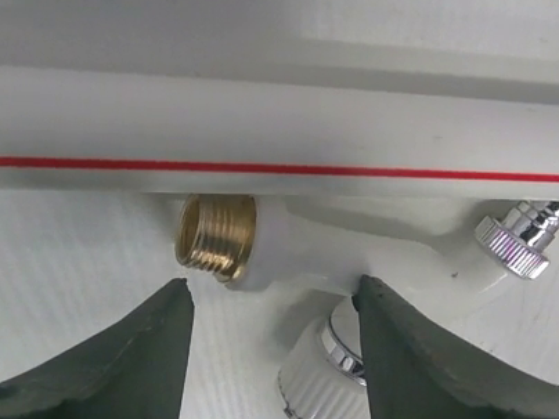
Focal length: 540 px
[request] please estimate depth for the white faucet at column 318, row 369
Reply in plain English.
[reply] From where the picture was taken, the white faucet at column 318, row 369 is about 16 centimeters away.
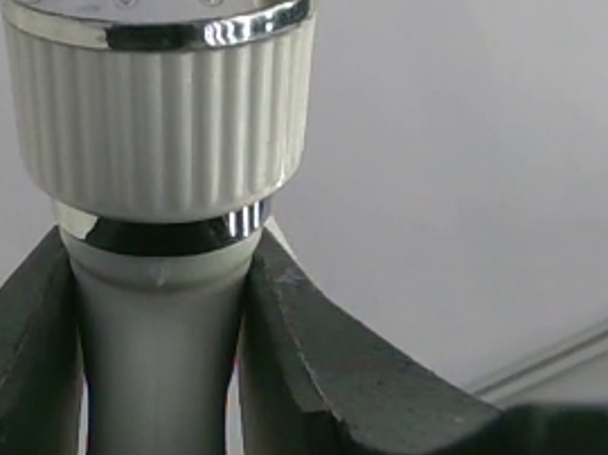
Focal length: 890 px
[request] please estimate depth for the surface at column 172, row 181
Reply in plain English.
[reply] From where the picture was taken, the surface at column 172, row 181 is about 9 centimeters away.
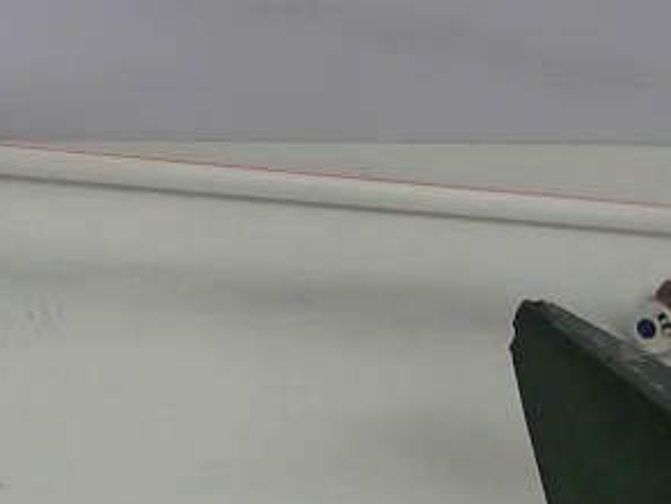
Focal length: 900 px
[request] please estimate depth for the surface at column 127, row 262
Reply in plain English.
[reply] From where the picture was taken, the surface at column 127, row 262 is about 64 centimeters away.
